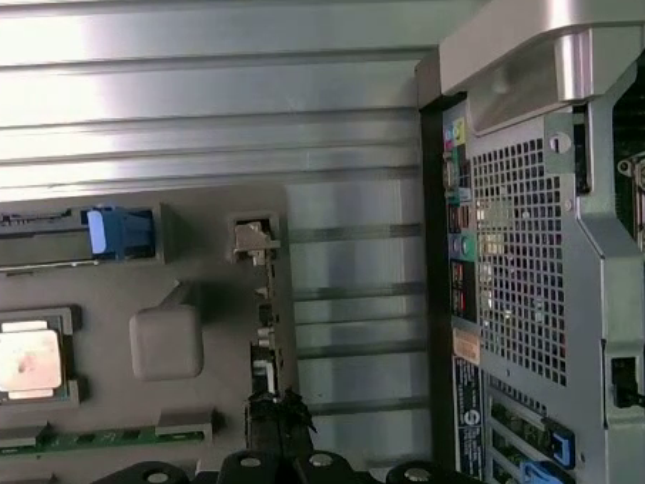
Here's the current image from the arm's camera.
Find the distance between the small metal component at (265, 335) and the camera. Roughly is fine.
307 millimeters
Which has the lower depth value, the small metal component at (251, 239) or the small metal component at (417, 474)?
the small metal component at (417, 474)
